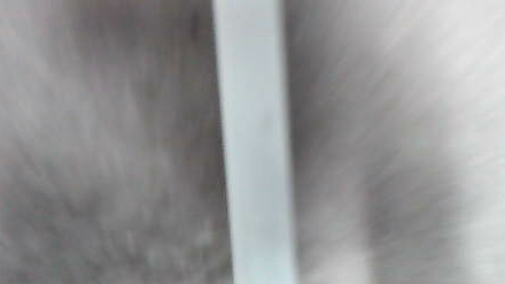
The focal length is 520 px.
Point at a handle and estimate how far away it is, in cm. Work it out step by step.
Position in the image: (250, 142)
Endpoints: (224, 147), (289, 143)
Apparent size = √((289 - 224)² + (147 - 143)²) = 65 px
Actual size ≈ 2.1 cm
Depth = focal length × actual size / apparent size = 520 × 2.1 / 65 = 16.8 cm
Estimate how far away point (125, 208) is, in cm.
15.9
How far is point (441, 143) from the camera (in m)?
0.17
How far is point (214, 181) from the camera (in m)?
0.16
